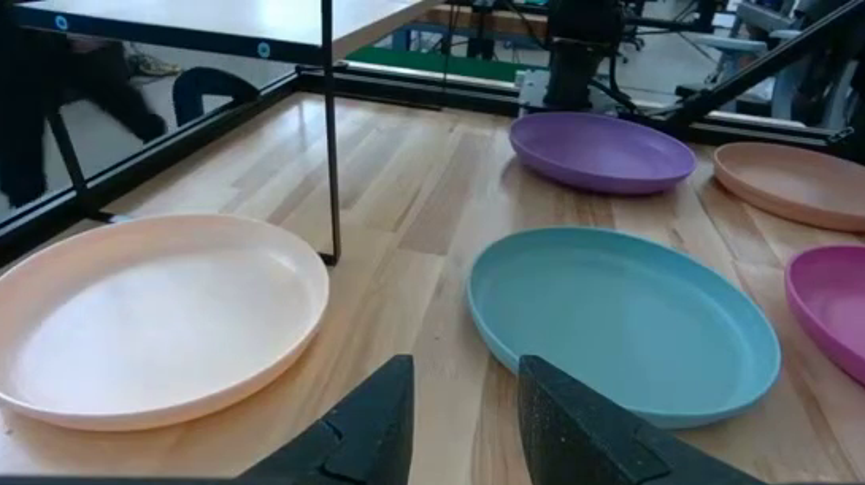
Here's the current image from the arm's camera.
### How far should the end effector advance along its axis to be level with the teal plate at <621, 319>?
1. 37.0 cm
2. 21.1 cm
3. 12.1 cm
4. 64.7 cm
2. 21.1 cm

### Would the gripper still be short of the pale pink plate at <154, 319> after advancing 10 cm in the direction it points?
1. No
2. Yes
2. Yes

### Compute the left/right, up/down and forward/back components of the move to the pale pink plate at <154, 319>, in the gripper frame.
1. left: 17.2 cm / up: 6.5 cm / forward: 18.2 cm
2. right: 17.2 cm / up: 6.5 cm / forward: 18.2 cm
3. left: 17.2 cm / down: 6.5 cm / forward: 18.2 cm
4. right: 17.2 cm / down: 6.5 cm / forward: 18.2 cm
3. left: 17.2 cm / down: 6.5 cm / forward: 18.2 cm

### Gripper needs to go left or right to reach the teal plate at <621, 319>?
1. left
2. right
2. right

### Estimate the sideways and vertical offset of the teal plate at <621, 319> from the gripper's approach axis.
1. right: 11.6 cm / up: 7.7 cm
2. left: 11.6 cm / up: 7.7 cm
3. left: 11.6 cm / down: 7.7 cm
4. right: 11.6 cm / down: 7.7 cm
4. right: 11.6 cm / down: 7.7 cm

